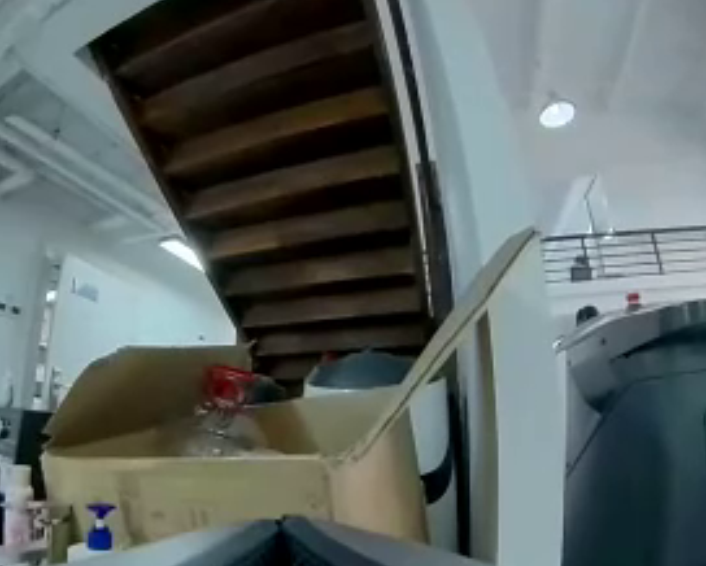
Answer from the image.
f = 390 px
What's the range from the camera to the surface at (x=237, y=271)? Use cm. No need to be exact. 234 cm
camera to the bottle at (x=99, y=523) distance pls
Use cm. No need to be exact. 35 cm
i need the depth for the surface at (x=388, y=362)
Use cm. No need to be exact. 133 cm
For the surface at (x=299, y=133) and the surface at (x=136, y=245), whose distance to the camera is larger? the surface at (x=136, y=245)
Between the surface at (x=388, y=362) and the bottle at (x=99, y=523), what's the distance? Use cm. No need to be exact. 107 cm
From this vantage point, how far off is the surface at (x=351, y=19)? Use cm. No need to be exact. 148 cm
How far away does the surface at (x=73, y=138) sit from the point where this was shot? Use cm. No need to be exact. 197 cm
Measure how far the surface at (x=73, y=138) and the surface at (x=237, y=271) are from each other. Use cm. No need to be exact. 131 cm
